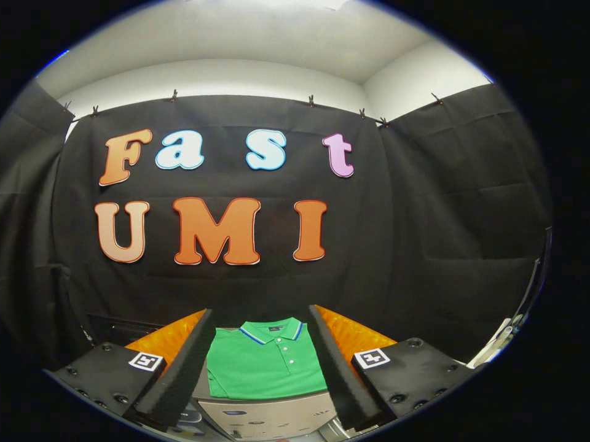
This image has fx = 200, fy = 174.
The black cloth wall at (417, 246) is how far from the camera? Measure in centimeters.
99.0 cm
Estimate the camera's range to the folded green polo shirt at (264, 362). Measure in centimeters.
33.0 cm
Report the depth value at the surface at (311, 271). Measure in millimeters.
954 mm
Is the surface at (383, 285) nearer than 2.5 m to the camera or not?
yes
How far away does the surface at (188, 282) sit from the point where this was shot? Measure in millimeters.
764 mm
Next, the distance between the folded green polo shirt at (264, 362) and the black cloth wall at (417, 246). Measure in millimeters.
1025 mm
